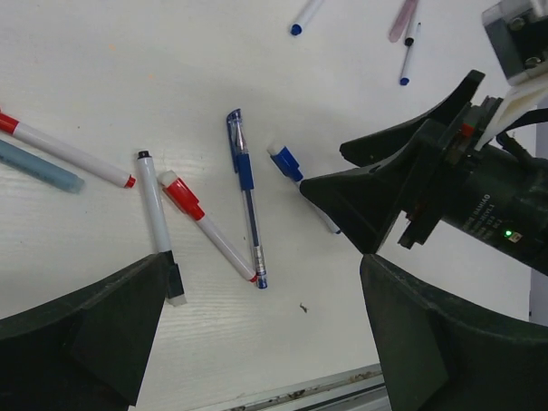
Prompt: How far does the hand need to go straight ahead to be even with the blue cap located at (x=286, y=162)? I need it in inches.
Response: About 5.9 inches, forward only.

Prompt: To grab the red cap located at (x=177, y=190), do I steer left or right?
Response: It's left for the red cap located at (x=177, y=190).

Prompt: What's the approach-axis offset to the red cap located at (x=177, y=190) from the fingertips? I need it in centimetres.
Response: Estimated 9.4 centimetres.

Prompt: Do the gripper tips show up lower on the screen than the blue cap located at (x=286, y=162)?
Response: Yes.

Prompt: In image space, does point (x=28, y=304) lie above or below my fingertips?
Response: Point (x=28, y=304) appears below the fingertips in the frame.

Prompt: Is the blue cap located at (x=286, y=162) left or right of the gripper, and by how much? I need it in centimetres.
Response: 1.4 centimetres to the right to line up with the blue cap located at (x=286, y=162).

